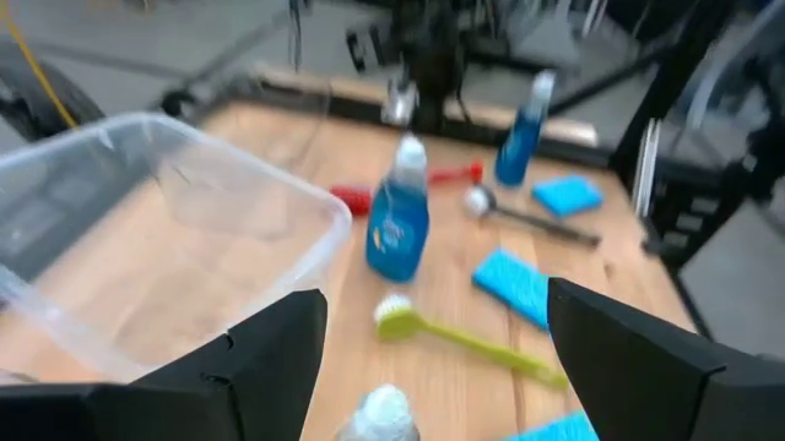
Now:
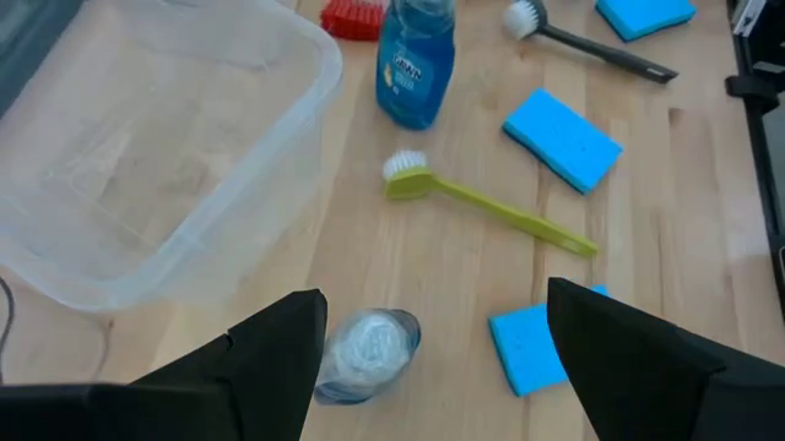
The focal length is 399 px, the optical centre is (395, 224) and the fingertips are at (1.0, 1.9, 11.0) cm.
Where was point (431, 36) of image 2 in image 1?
[411, 206]
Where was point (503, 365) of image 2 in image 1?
out of view
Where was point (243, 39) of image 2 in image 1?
[267, 207]
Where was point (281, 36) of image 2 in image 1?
[296, 204]
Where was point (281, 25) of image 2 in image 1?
[297, 193]
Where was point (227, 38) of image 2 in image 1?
[254, 208]
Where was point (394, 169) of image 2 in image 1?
[384, 312]
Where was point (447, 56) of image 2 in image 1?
[423, 223]
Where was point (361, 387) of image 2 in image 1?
out of view
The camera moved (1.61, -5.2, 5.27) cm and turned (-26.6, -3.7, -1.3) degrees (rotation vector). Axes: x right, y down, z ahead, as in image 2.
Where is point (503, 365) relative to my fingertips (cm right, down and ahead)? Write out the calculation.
Match in image 1: out of view, so can't triangulate
Estimated depth ≈ 31.0 cm
Right of the camera ≈ 8.5 cm
Down from the camera ≈ 11.1 cm
Offset = (right, down, depth) - fingertips = (8.5, 11.1, 31.0) - (1.0, 1.9, 11.0) = (7.5, 9.2, 20.0) cm
Would closing now pinch that exact spot? no
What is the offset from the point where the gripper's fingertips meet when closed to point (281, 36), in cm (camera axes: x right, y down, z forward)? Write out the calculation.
Match in image 1: (296, 204)
Lens distortion: small
With the camera's turn undone = (296, 204) rotated by (26.6, 3.7, 1.3) degrees = (314, -2)
Shift in y = -2 - 36 = -38 px
Pixels from centre = -2 - 224 = -226 px
Depth = (focal length × move down - pixels from centre × move ahead) / shift = (399 × (-5.2) - (-226) × 5.27) / (-38) = (-2074.8 - (-1191.02)) / (-38) = -883.78 / (-38) = 23.3 cm
Right of the camera ≈ -6.7 cm
Down from the camera ≈ -11.1 cm
Offset = (right, down, depth) - fingertips = (-6.7, -11.1, 23.3) - (1.0, 1.9, 11.0) = (-7.7, -13.0, 12.3) cm
Would closing now pinch that exact spot? no
